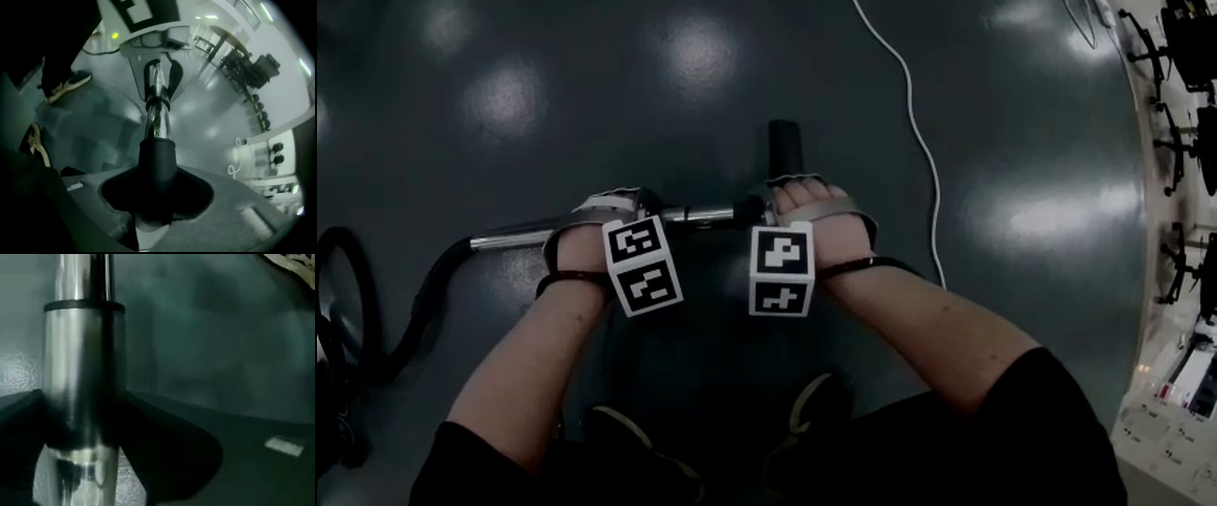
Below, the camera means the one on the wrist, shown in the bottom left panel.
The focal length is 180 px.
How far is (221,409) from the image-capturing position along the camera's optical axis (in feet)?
0.893

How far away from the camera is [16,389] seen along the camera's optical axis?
177mm

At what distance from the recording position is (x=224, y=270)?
299 millimetres

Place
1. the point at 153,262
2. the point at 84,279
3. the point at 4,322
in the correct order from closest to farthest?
the point at 84,279 → the point at 4,322 → the point at 153,262

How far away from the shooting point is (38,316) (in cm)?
18.3

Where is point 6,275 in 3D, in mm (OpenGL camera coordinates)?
(-212, 138, -161)

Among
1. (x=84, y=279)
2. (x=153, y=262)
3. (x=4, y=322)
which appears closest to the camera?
(x=84, y=279)

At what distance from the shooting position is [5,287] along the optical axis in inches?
6.40

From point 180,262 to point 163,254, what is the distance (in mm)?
32

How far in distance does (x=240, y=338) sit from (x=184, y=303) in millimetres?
107

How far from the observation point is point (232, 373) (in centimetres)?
28.2

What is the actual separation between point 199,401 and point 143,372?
0.084 metres

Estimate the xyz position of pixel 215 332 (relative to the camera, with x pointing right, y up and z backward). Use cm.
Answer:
(8.8, 6.5, -27.7)

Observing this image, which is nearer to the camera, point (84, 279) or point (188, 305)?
point (84, 279)

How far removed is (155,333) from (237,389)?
14.5cm

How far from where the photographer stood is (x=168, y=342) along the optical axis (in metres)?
0.250

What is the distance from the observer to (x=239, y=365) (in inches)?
11.34

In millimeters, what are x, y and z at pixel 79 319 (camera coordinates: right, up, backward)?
(-41, 31, -87)

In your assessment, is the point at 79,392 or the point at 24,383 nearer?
the point at 79,392

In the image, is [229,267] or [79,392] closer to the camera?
[79,392]

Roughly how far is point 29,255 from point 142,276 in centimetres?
18.7

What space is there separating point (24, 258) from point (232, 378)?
365 millimetres

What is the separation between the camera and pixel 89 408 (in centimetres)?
10.6
